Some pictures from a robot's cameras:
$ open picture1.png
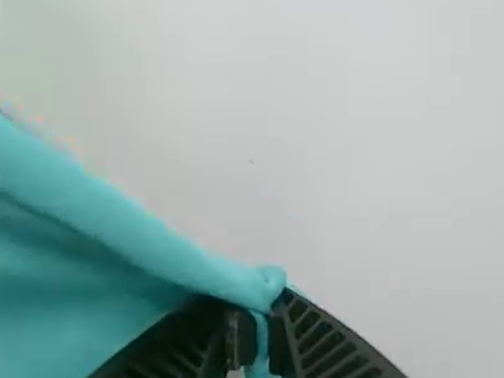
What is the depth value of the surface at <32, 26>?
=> 53.2 centimeters
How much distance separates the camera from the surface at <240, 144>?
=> 55.3 centimeters
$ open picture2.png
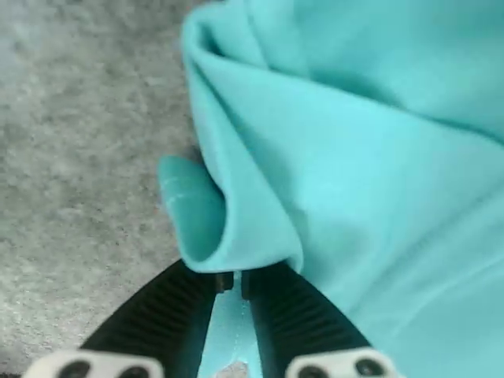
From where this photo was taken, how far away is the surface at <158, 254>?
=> 12.7 centimeters
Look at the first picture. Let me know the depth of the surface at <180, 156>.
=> 57.0 centimeters
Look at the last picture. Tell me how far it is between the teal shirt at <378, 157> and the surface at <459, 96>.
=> 2.2 centimeters
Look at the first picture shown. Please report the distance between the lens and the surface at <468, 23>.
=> 46.7 centimeters
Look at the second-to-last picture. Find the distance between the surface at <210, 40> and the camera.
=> 52.5 centimeters
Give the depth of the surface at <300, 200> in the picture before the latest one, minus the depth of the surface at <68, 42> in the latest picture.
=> 47.2 centimeters
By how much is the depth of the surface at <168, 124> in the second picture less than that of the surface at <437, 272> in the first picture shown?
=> 44.7 centimeters
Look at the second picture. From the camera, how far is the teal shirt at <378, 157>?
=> 9.2 centimeters
